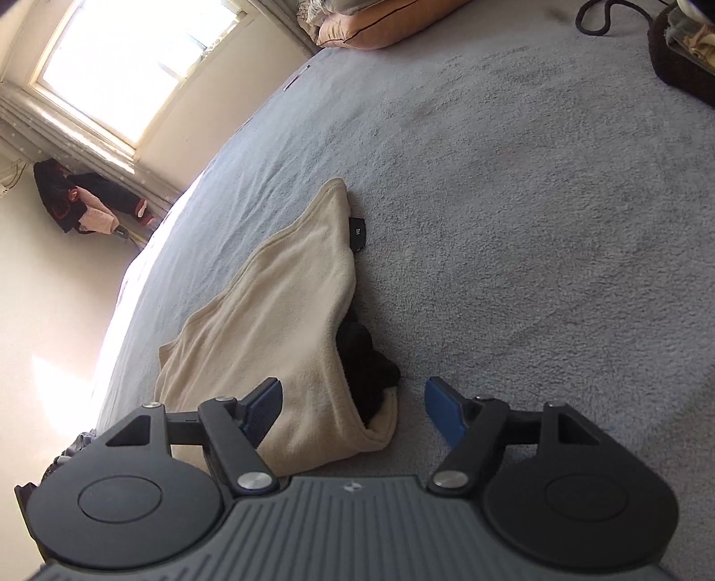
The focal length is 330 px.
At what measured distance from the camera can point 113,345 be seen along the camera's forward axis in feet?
3.433

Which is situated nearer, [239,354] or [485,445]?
[485,445]

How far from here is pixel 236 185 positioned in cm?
65.4

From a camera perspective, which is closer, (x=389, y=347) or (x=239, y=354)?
(x=389, y=347)

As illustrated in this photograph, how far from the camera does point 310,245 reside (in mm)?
271

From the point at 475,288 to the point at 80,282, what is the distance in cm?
266.2

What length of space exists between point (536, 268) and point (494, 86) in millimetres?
186

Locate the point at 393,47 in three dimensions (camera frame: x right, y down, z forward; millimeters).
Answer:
(72, -455, 459)

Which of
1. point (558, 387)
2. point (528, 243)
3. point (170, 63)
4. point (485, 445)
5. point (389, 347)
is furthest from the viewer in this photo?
point (170, 63)

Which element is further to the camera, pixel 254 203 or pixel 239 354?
pixel 254 203

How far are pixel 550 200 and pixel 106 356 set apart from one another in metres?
1.479

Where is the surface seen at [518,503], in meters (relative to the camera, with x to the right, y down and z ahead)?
(0.029, 0.036, 0.046)

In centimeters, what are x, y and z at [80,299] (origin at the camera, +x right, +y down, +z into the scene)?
(-195.2, -2.9, 179.2)

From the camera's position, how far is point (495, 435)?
0.071m

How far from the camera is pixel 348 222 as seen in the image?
25.2cm

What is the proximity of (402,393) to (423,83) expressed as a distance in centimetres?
32.3

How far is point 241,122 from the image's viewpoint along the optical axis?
2045mm

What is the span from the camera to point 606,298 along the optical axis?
0.362 feet

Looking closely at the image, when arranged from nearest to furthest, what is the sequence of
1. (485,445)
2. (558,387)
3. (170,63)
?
1. (485,445)
2. (558,387)
3. (170,63)

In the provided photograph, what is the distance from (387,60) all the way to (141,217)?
2429 millimetres

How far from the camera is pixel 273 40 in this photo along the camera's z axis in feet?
5.427

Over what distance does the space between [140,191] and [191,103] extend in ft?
2.550

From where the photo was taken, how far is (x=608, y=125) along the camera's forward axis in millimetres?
132
